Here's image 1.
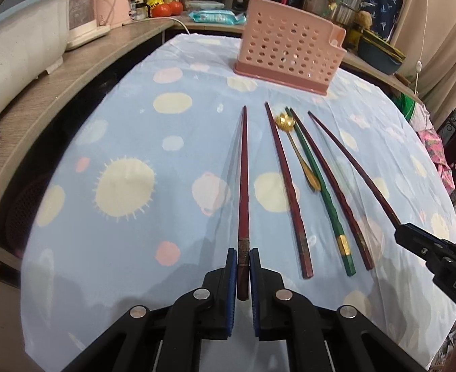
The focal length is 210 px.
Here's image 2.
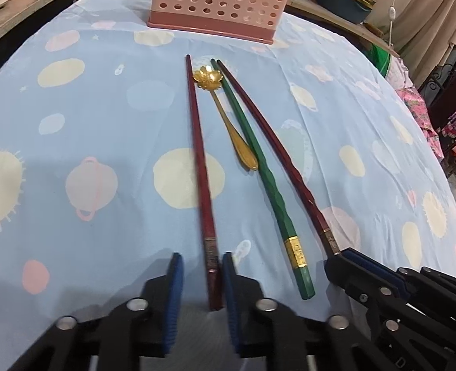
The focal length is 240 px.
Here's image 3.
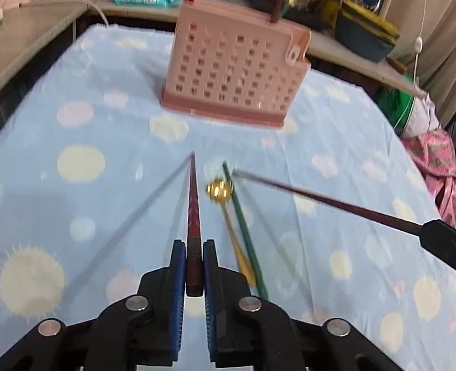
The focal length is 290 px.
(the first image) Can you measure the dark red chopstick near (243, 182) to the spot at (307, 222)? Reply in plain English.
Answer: Roughly 71 millimeters.
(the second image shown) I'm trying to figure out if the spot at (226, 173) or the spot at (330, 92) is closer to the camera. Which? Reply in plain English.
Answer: The spot at (226, 173) is in front.
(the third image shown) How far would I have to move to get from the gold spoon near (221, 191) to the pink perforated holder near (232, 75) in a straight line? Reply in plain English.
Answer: Just about 151 millimeters.
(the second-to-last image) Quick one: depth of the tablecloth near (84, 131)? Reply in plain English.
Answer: That's 150 millimeters.
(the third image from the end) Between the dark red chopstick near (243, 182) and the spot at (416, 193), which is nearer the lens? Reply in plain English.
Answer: The dark red chopstick near (243, 182) is closer.
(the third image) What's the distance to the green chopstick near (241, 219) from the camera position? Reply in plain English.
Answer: About 292 millimeters.
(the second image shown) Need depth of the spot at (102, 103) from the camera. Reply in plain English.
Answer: Around 168 millimeters.
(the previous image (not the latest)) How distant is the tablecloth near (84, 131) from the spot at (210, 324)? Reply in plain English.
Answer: They're about 155 millimeters apart.
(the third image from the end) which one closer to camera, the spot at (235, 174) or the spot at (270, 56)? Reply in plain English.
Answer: Pretty sure it's the spot at (235, 174).
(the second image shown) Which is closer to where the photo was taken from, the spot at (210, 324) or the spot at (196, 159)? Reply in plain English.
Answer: The spot at (210, 324) is closer.
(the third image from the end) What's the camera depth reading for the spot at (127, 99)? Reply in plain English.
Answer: Close to 257 millimeters.
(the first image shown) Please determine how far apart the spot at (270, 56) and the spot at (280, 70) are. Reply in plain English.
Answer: Straight line: 32 millimeters.
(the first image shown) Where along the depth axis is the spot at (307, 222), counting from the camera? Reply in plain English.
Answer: Around 182 millimeters.
